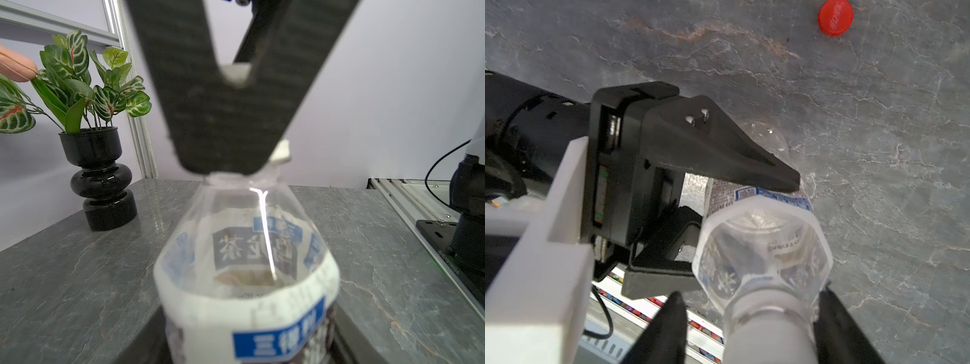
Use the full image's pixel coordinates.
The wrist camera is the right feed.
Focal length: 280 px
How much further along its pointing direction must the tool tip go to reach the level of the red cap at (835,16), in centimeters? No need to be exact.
Around 21cm forward.

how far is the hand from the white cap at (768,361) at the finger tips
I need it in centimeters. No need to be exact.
Looks like 2cm.

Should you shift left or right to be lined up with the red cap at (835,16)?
From what I can see, right.

